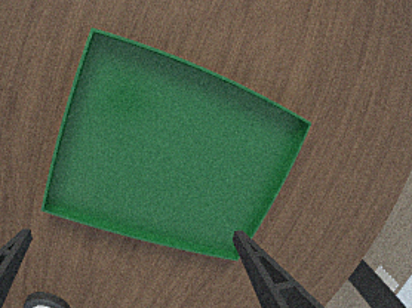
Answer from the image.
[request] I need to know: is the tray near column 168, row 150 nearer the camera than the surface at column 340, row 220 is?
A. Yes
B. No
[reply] A
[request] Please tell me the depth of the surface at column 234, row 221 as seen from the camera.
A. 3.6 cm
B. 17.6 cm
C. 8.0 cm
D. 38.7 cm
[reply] D
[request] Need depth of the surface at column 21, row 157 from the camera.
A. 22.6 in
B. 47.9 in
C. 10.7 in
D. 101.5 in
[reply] C
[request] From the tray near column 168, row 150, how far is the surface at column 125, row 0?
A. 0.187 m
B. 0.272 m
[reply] A
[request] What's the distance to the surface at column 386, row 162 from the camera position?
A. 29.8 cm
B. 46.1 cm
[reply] B
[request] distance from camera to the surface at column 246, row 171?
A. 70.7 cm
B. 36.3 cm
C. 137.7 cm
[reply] B
